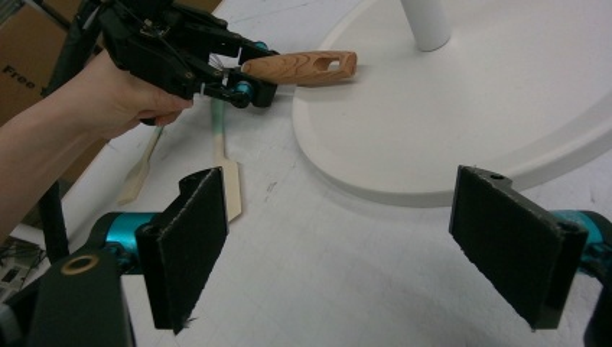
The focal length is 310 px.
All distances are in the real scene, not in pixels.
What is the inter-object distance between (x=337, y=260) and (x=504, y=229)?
0.095 m

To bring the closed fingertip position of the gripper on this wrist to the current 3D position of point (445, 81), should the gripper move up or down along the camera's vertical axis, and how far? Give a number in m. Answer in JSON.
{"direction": "up", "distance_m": 0.055}

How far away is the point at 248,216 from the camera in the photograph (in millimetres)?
215

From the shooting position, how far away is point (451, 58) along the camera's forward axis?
0.175 metres

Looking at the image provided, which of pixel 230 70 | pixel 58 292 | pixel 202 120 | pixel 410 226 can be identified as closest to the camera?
pixel 58 292

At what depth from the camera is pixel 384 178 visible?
0.155 meters

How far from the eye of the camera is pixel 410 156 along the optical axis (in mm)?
154

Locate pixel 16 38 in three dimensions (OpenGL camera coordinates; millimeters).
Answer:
(-1326, 613, -1430)

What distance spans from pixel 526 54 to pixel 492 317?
122 millimetres

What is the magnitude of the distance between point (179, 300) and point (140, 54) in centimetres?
21.2

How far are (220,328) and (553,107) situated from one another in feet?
0.640

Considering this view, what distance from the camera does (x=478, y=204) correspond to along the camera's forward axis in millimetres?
84

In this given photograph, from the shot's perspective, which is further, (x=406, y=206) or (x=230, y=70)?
(x=230, y=70)

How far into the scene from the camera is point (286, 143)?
23.4cm

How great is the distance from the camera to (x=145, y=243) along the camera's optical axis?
0.208 feet

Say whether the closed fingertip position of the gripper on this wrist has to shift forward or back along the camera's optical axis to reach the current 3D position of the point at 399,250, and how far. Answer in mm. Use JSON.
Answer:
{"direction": "forward", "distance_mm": 31}

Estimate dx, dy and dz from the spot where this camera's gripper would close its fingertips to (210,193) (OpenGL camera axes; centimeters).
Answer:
(-3.7, 0.1, 2.2)

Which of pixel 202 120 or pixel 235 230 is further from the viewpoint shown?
pixel 202 120

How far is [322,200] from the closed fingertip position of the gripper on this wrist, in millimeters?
73

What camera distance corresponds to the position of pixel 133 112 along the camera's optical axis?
26.7 cm

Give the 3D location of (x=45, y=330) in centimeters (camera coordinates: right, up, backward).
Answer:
(-3.8, -2.3, -4.5)

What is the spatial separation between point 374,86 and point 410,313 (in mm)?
132

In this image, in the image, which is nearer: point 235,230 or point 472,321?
point 472,321

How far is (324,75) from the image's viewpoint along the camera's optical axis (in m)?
0.219

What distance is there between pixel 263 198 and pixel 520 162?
14.9 cm

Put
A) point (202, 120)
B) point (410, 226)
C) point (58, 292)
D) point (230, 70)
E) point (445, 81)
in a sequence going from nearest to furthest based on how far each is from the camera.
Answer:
point (58, 292)
point (410, 226)
point (445, 81)
point (230, 70)
point (202, 120)

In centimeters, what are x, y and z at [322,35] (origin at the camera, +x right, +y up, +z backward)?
(1.5, 12.9, -29.5)
